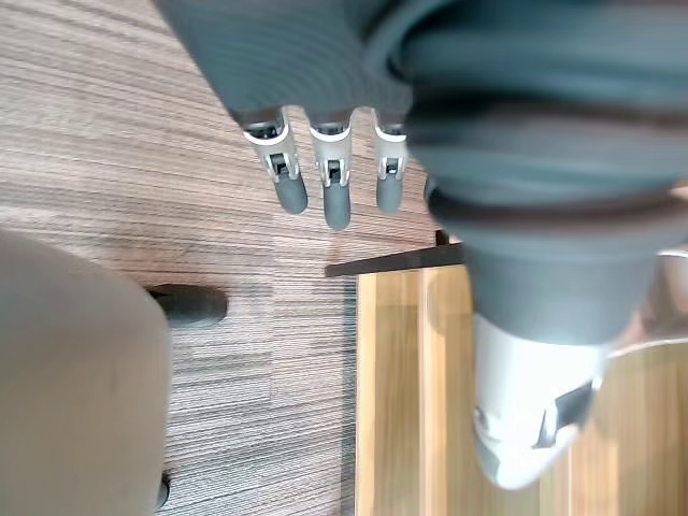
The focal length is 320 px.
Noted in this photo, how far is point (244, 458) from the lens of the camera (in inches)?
21.59

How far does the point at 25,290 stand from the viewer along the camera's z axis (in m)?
0.125

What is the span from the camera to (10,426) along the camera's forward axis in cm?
10.3

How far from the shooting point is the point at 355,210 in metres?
0.665

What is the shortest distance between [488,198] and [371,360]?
0.531m

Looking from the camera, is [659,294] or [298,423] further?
[298,423]

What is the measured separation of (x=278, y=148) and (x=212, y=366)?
486mm

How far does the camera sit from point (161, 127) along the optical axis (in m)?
0.509

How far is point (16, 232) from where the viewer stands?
42.5cm

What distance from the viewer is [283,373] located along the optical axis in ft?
1.915

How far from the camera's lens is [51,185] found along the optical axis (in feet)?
1.453

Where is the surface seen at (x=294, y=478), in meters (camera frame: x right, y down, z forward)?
(-0.105, 0.381, 0.585)

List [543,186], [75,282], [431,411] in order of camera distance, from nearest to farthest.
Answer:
[543,186], [75,282], [431,411]

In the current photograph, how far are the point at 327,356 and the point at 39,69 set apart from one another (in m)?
0.619

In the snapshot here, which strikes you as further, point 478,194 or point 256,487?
point 256,487

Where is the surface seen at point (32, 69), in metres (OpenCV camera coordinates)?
(-0.441, -0.274, 0.436)

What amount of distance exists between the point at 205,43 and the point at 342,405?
0.650 metres

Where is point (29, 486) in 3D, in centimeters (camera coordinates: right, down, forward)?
(-10.7, 7.2, 10.4)

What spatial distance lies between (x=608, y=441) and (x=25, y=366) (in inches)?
14.14

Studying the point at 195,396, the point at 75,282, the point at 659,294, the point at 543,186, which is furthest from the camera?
the point at 195,396

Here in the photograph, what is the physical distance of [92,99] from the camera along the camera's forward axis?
0.469 m

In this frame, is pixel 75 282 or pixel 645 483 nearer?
pixel 75 282

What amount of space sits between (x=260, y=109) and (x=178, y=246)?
1.602 feet
